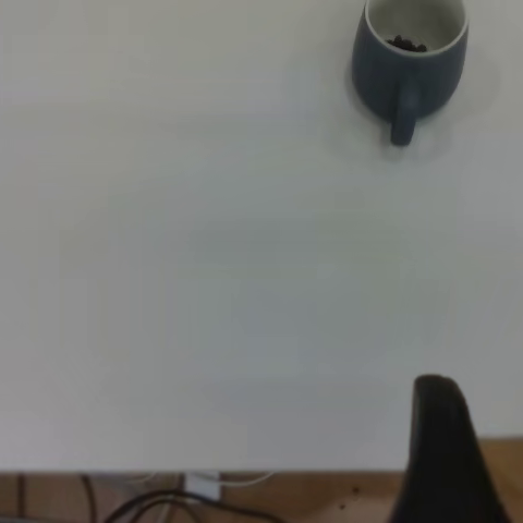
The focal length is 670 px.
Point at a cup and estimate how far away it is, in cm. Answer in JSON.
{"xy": [402, 84], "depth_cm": 49.2}
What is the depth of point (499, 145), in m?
0.535
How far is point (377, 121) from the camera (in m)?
0.541
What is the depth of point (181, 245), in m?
0.501
